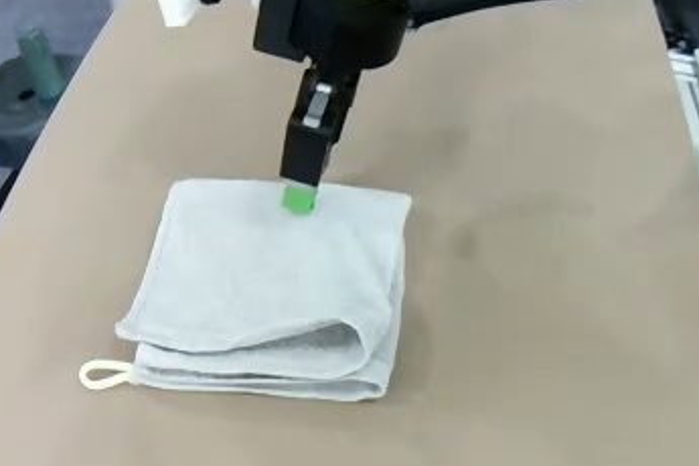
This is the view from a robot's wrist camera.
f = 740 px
need width of the towel at pixel (268, 298)
Tell me briefly.

About 191 mm across.

